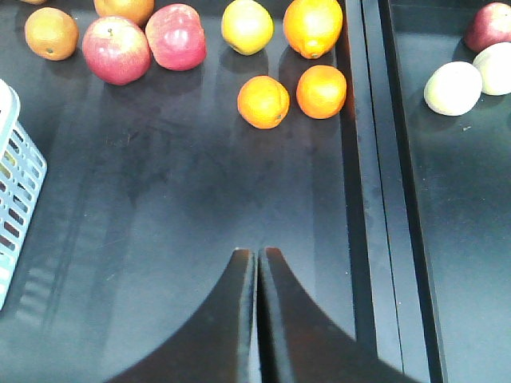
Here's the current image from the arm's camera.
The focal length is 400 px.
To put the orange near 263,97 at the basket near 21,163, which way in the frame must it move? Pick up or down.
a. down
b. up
a. down
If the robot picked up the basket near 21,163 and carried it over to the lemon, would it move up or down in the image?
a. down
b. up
b. up
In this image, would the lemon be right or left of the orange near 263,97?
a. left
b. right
b. right
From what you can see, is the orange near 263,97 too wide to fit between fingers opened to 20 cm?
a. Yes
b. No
b. No
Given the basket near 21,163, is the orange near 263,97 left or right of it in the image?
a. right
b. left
a. right
